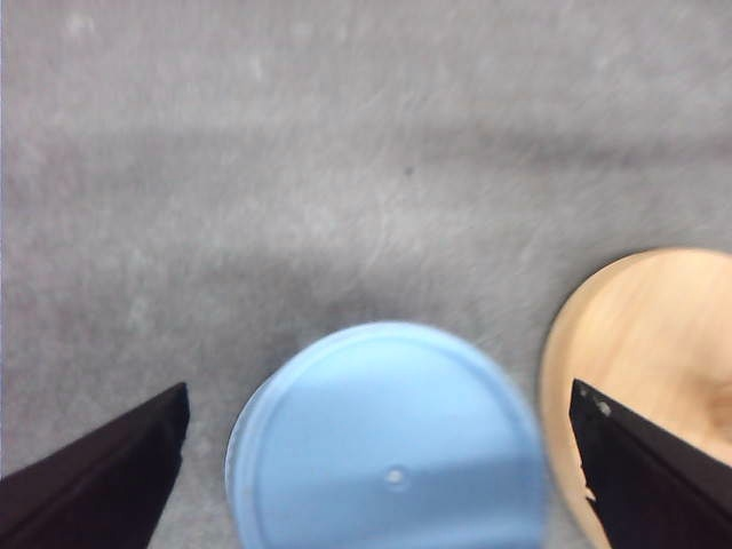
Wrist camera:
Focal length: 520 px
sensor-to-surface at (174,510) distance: 7in
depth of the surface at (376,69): 10in
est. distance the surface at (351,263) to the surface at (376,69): 4in
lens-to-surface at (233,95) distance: 10in
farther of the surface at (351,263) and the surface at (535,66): The surface at (535,66)
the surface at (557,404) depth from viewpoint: 8in
